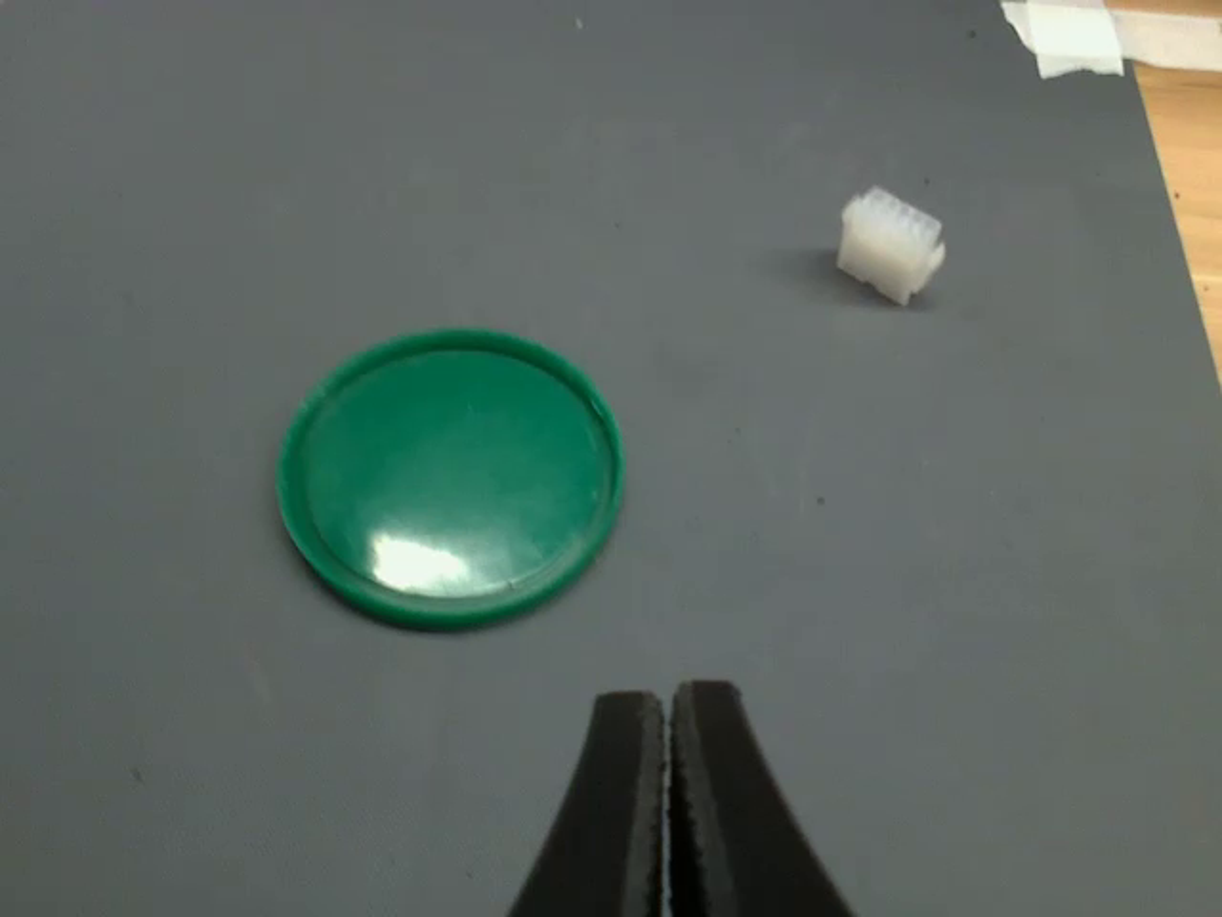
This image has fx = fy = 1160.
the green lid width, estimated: 86 mm.
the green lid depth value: 298 mm.
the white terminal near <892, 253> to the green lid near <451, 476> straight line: 140 mm.
